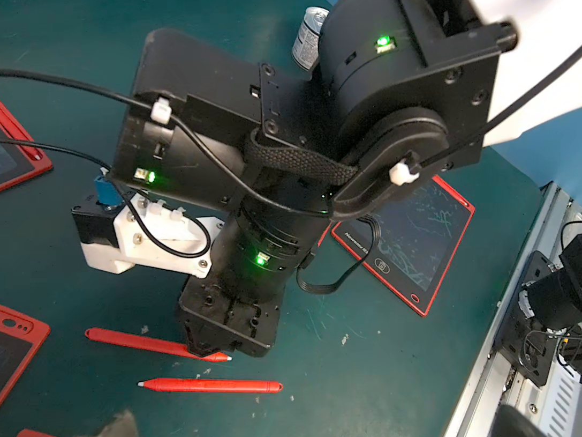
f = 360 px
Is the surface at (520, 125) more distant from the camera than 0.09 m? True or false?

True.

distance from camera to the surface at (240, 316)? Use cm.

About 23.5 cm.

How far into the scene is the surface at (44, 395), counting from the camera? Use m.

About 0.269 m.

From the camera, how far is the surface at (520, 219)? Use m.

About 0.557 m.

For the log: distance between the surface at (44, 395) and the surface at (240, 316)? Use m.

About 0.157 m.

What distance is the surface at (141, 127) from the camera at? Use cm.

About 15.7 cm.

